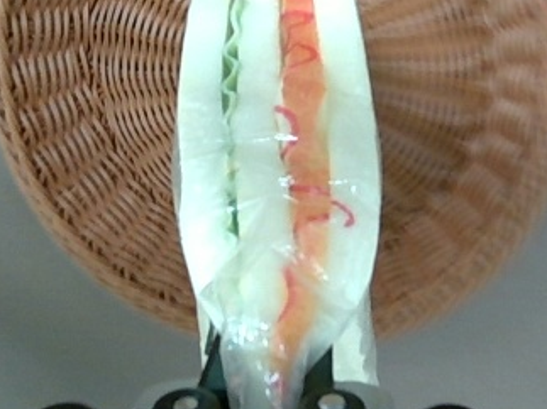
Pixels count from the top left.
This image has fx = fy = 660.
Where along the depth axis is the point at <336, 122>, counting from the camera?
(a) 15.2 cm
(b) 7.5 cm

a

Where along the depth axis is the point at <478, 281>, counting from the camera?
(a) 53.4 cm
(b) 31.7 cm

b

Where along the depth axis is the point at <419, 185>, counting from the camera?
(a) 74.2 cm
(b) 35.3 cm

b

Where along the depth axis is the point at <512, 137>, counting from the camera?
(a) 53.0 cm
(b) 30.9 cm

b

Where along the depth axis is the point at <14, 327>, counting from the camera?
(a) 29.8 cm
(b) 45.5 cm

b

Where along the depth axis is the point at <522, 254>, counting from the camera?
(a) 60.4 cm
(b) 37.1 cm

b

